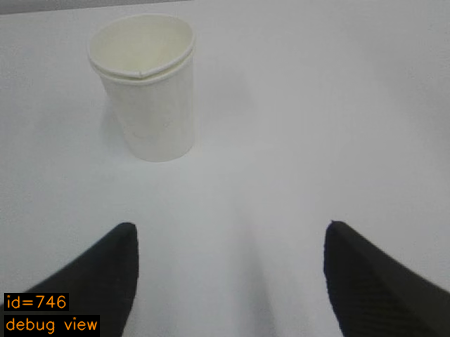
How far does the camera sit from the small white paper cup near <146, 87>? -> Approximately 201 millimeters.
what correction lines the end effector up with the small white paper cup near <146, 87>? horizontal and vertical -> Left 48 millimeters and up 38 millimeters.
